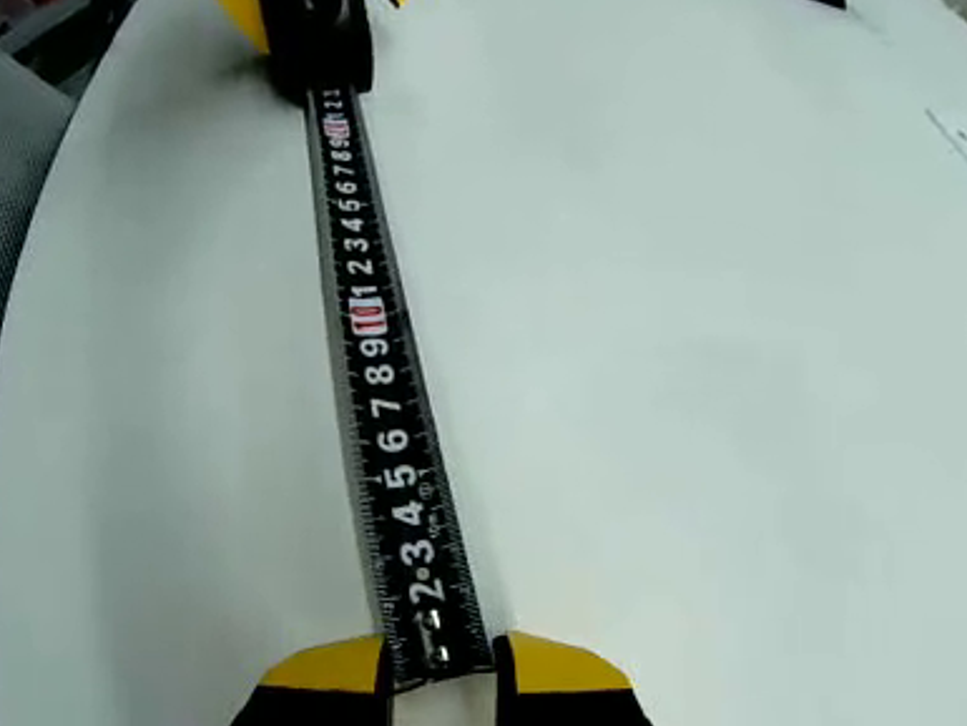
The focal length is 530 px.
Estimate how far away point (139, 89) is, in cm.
26.0
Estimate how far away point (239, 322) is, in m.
0.173
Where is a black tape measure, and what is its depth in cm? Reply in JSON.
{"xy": [415, 551], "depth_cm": 12.7}
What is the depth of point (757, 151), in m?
0.194
